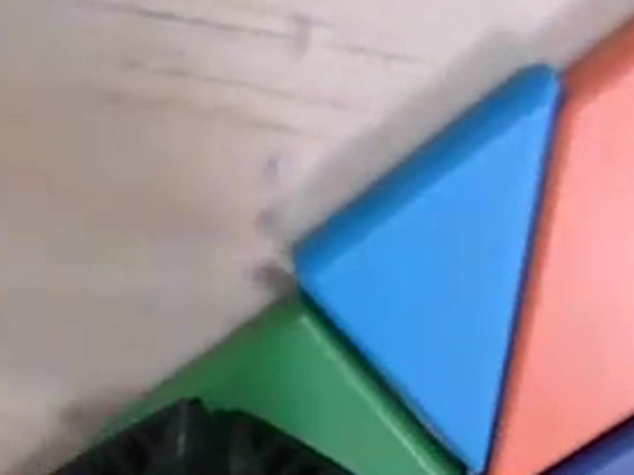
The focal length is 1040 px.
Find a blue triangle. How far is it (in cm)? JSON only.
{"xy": [418, 268], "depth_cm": 11.3}
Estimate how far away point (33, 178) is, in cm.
11.8
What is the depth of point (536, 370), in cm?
11.8
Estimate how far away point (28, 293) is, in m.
0.12
